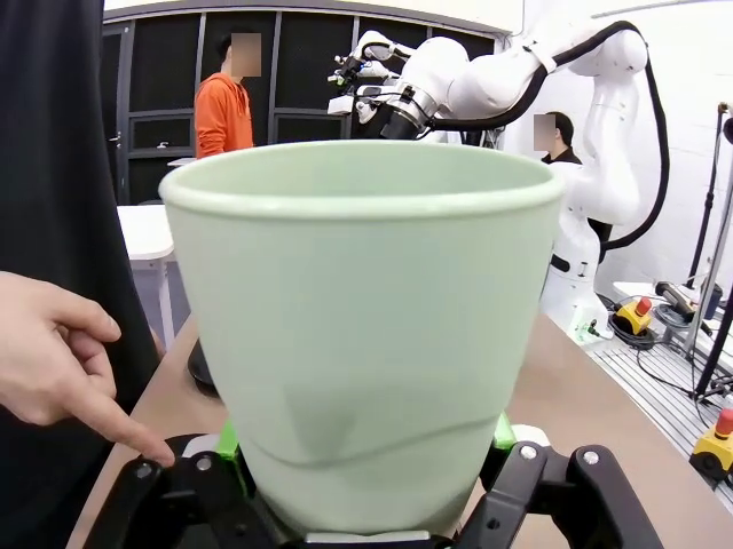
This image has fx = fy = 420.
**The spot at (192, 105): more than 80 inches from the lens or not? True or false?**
True

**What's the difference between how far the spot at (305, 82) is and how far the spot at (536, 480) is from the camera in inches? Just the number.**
156.2

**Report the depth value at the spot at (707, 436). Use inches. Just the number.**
18.6

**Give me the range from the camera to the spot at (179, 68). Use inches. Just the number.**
143.0

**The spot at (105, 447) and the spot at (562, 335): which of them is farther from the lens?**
spot at (562, 335)

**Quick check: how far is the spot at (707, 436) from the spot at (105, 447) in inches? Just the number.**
33.2

